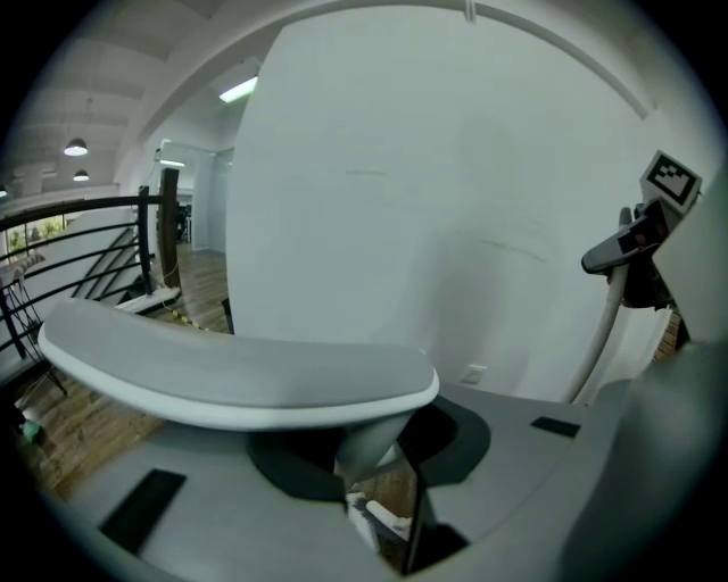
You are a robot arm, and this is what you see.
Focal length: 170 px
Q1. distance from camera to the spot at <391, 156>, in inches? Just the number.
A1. 19.0

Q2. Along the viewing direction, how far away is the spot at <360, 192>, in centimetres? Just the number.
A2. 54.2

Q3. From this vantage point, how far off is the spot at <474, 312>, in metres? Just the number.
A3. 0.561

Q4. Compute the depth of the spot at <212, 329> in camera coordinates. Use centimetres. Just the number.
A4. 106.3

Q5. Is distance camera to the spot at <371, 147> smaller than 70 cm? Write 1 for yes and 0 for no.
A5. 1

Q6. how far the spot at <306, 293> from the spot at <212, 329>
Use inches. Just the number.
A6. 41.7

